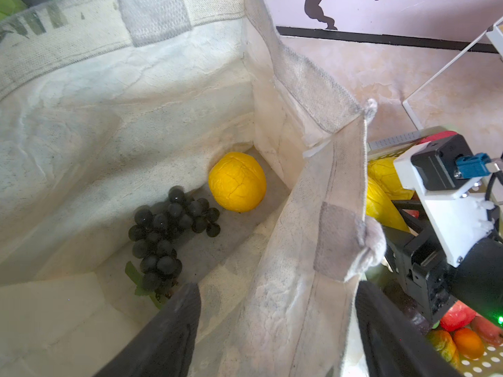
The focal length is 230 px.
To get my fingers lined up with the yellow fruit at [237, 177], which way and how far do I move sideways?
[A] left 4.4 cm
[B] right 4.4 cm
[A]
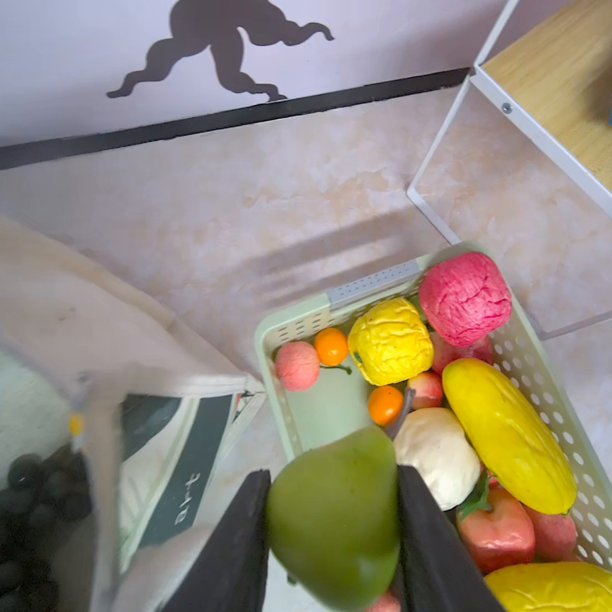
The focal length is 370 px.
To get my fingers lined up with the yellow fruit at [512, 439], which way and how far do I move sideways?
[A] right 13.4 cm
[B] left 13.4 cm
[A]
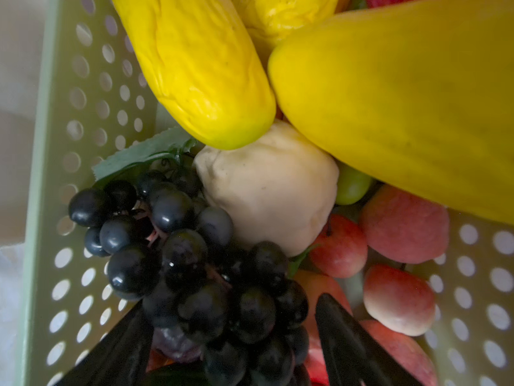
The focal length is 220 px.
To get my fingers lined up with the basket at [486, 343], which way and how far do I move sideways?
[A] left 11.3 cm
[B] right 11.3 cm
[B]
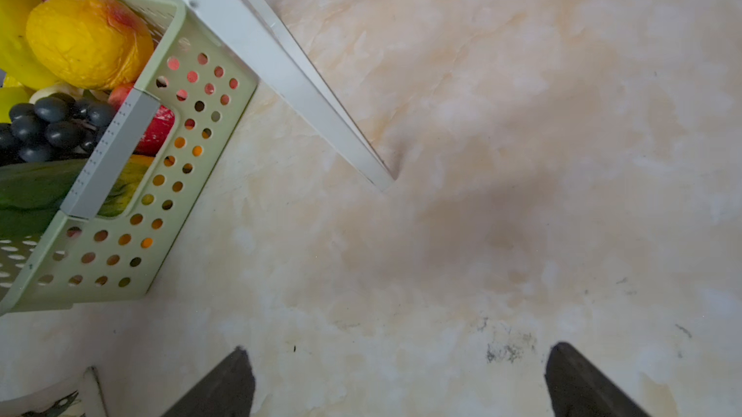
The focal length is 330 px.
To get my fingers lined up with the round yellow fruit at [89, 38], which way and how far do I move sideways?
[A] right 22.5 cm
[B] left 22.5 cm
[B]
